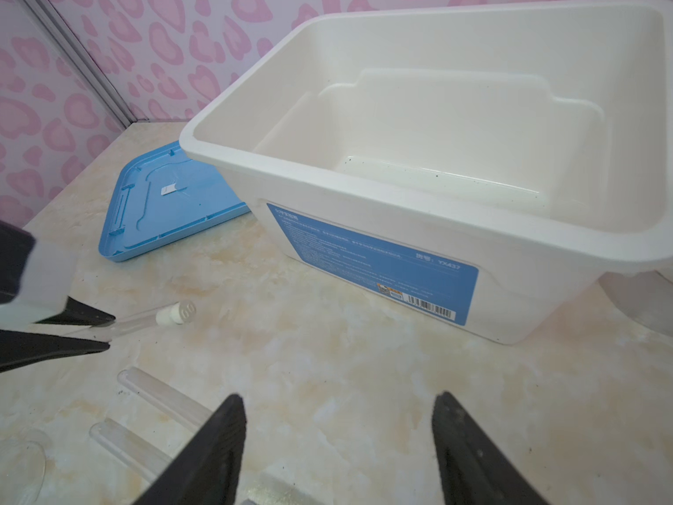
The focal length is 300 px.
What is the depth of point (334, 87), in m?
0.382
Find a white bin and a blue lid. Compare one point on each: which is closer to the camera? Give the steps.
White bin: pixel (469, 155), depth: about 35.5 cm
Blue lid: pixel (172, 197), depth: about 49.5 cm
Depths: 35.5 < 49.5
Closer to the camera: white bin
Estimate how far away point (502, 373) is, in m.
0.252
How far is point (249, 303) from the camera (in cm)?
34.8
